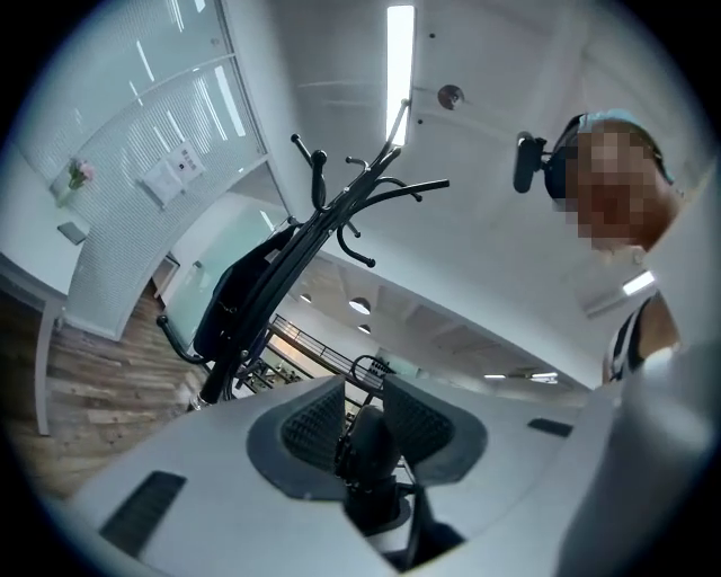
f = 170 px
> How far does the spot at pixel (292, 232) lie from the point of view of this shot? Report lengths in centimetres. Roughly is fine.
Depth: 31 centimetres.
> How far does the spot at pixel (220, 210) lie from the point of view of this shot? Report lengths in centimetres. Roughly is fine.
Depth: 213 centimetres.
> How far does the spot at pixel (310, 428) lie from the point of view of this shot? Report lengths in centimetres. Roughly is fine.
Depth: 7 centimetres.
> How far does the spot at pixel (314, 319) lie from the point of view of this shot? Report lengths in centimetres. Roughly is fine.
Depth: 564 centimetres.
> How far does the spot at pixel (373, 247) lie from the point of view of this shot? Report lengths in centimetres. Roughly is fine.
Depth: 217 centimetres.
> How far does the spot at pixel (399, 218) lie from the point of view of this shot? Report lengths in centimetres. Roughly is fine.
Depth: 229 centimetres.
